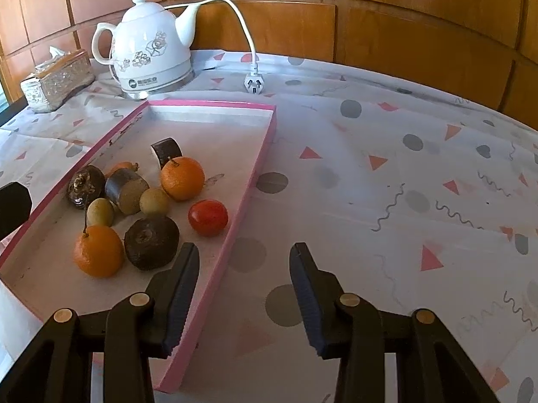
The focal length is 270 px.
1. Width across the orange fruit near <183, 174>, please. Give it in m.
0.037 m
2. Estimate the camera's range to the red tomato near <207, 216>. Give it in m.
0.191 m
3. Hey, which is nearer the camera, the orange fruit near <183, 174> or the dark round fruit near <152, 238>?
the dark round fruit
